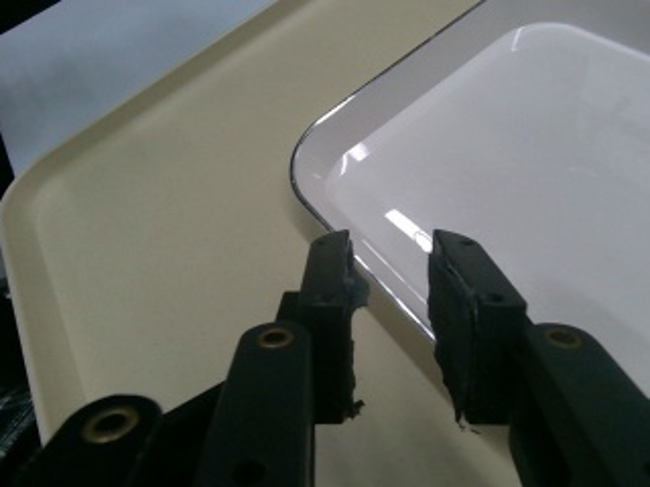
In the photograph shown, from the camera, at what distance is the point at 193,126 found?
233 mm

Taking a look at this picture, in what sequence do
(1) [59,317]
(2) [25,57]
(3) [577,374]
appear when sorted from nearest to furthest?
(3) [577,374] < (1) [59,317] < (2) [25,57]

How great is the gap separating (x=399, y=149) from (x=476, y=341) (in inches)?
4.85

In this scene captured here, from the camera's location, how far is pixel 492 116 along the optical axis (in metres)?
0.17

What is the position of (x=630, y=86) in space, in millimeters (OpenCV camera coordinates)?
(116, -60, 159)

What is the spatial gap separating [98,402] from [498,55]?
197mm

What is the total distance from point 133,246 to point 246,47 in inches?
5.13

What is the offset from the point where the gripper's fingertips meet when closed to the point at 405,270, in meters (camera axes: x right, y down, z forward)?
(0.012, 0.003, 0.041)

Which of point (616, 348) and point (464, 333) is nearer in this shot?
point (464, 333)

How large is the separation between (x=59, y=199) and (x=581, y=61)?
25.4 cm

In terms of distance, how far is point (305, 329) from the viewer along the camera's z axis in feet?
0.24

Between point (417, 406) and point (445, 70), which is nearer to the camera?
point (417, 406)

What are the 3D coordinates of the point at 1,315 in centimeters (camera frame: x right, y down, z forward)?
(-26.0, 5.8, 37.1)

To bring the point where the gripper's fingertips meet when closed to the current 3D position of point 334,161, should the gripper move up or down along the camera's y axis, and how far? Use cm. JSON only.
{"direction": "up", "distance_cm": 4.2}

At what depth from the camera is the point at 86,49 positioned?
31.7 centimetres

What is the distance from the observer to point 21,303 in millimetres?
185

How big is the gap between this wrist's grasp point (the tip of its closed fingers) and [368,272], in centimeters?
4.3

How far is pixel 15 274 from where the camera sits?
19.8 centimetres

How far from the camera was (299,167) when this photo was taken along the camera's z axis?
186 millimetres

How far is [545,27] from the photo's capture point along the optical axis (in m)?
0.19

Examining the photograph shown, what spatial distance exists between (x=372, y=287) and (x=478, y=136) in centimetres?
7.4

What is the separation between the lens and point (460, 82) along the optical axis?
0.621ft

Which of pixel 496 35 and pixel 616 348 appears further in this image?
pixel 496 35

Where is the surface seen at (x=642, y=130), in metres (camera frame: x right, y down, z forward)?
(0.113, -0.040, 0.148)

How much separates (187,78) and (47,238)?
4.34 inches

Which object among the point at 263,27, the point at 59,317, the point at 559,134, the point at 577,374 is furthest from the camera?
the point at 263,27

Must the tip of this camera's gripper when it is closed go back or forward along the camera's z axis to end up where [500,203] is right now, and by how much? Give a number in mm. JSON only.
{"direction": "forward", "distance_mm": 42}
